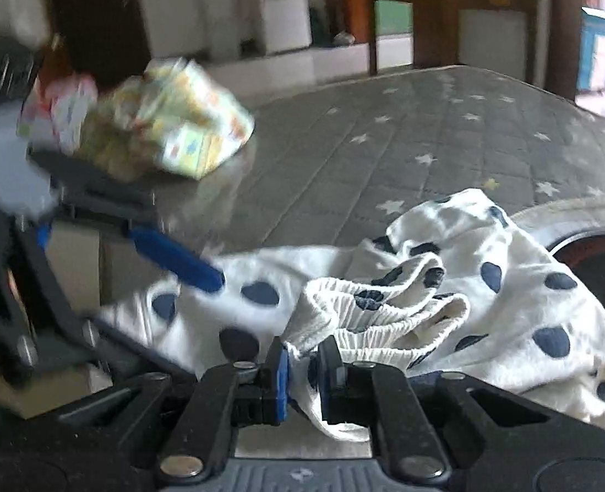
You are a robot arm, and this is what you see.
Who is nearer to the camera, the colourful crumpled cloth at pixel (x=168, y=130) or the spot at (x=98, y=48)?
The colourful crumpled cloth at pixel (x=168, y=130) is closest.
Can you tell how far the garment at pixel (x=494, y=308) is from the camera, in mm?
Close to 190 millimetres.
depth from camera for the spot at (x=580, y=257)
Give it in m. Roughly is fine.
About 0.27 metres from the camera.
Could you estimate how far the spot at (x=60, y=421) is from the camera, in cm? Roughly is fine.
The camera is 6 centimetres from the spot at (x=60, y=421).
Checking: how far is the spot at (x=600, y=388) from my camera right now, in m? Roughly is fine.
I'd say 0.14 metres.
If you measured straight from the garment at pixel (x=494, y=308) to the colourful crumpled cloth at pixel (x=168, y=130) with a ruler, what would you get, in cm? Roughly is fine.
approx 36 centimetres
